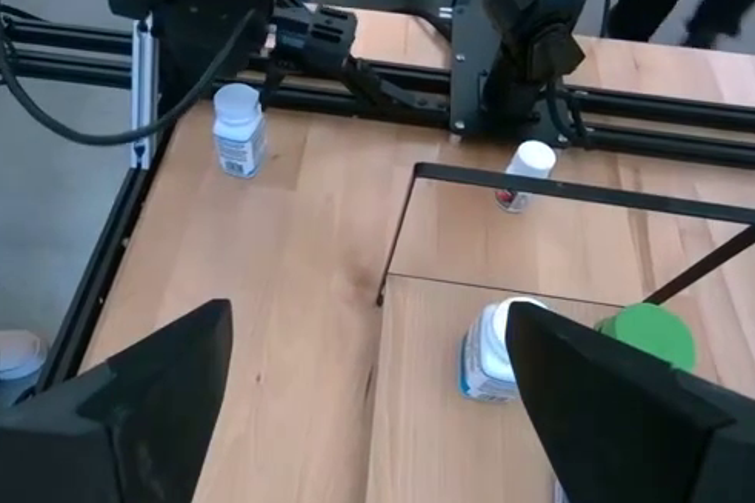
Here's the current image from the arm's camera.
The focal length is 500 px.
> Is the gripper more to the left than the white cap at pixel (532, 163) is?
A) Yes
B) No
A
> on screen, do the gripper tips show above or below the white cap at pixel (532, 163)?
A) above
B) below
B
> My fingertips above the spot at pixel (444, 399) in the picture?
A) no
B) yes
B
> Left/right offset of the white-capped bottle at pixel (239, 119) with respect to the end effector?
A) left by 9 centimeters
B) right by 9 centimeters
A
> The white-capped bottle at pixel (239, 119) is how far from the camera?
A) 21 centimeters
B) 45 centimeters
B
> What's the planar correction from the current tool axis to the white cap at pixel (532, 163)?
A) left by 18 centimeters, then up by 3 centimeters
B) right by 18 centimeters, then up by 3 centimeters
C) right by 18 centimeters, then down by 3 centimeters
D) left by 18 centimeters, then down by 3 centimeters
C
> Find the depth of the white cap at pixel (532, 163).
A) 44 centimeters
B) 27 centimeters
A
